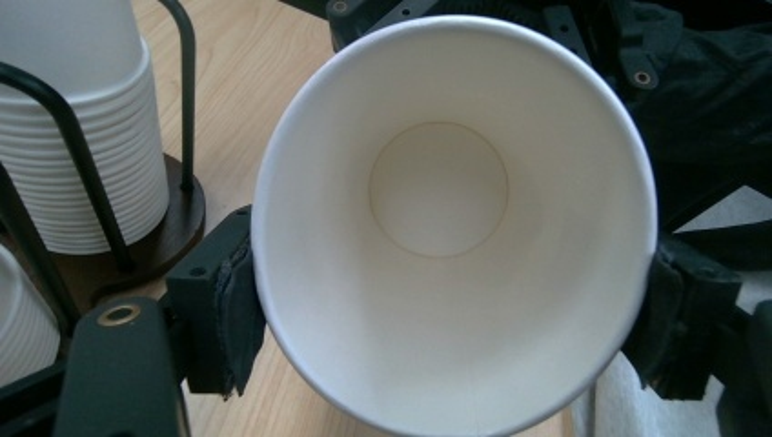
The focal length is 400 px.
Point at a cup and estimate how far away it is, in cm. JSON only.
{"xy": [456, 299], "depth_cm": 11.4}
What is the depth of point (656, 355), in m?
0.073
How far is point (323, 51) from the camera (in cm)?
43.3
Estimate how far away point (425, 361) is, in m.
0.092
